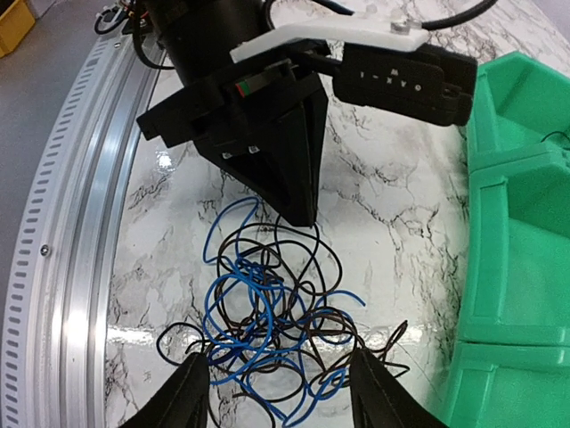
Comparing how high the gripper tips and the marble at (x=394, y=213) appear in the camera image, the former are lower.
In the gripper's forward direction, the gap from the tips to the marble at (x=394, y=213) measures 13.3 cm.
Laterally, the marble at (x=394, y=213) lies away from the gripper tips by 8.7 cm right.
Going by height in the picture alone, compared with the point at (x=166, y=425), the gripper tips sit higher.
